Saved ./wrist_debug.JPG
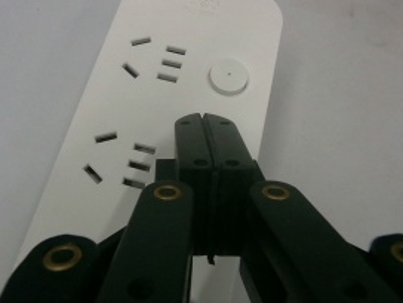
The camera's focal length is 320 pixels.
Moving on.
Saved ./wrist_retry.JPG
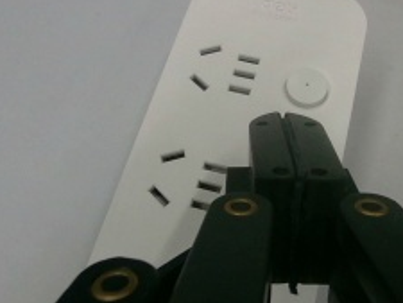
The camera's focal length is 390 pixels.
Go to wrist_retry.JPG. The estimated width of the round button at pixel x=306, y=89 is 1.5cm.
